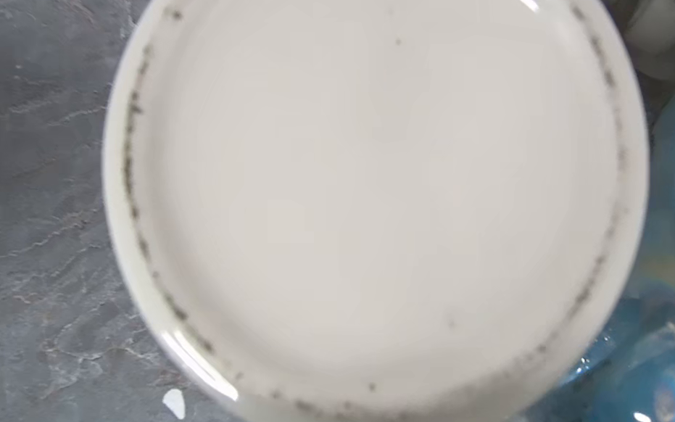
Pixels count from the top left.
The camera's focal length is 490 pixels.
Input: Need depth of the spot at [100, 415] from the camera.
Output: Roughly 233 millimeters
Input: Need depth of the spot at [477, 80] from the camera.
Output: Roughly 69 millimeters
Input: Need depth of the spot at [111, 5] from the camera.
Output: Roughly 260 millimeters
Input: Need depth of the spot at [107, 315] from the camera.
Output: Roughly 238 millimeters
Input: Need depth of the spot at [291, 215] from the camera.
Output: Roughly 71 millimeters
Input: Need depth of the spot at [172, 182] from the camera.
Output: Roughly 72 millimeters
